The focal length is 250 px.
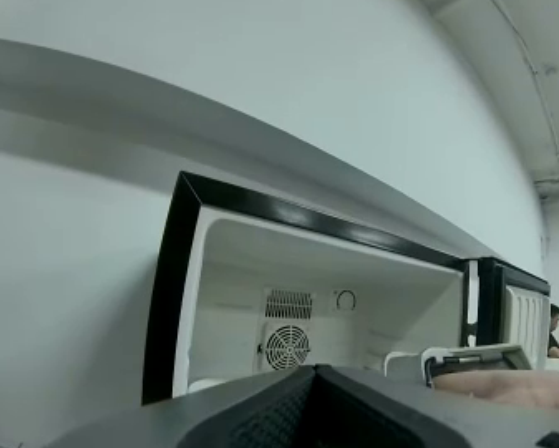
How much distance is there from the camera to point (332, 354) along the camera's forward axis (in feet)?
1.391

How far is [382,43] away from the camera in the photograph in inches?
30.58

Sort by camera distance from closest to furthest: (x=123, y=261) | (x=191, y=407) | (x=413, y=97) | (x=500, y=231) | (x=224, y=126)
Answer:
(x=191, y=407) < (x=123, y=261) < (x=224, y=126) < (x=413, y=97) < (x=500, y=231)

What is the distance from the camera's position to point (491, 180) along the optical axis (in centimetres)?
119.4

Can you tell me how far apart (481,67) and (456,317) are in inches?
91.90

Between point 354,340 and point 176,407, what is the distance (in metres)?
0.457

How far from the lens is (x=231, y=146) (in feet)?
1.871

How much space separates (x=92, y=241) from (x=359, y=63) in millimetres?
810

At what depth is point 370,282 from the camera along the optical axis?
439 mm

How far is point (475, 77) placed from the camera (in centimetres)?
148.7

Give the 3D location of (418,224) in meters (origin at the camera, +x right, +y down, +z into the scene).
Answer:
(0.540, -0.004, 0.885)

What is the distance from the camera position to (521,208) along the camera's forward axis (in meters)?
1.636

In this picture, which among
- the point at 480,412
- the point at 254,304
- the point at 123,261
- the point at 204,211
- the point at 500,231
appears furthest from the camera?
the point at 500,231

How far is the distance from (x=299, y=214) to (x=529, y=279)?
50.2cm

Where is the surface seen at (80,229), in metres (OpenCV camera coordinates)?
(-0.367, 0.004, 0.405)

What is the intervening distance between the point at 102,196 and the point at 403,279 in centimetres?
55.7

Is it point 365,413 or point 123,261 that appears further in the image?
point 123,261

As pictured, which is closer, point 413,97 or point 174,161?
point 174,161

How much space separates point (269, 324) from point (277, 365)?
7.3 cm

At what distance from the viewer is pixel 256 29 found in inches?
19.68

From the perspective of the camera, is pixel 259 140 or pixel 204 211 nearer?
pixel 204 211

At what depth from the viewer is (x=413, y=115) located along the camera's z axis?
2.579 ft

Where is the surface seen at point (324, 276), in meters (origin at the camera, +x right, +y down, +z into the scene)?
(0.077, 0.091, 0.422)
